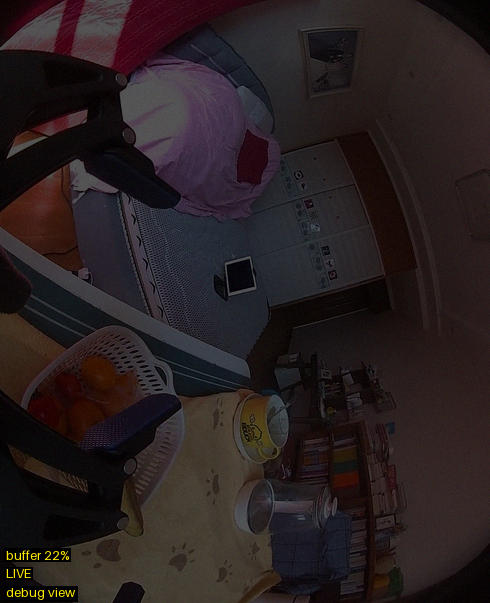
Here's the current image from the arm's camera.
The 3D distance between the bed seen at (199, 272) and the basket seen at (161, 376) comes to 3.3 ft.
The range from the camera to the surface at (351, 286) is 11.0 ft.
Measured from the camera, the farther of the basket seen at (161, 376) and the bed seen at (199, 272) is the bed.
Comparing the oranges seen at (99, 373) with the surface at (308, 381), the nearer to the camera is the oranges seen at (99, 373).
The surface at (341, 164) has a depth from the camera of 9.8 ft.
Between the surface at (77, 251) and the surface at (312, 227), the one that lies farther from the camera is the surface at (312, 227).
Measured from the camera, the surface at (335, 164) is 9.9 ft away.
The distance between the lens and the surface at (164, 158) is 2.6 ft.
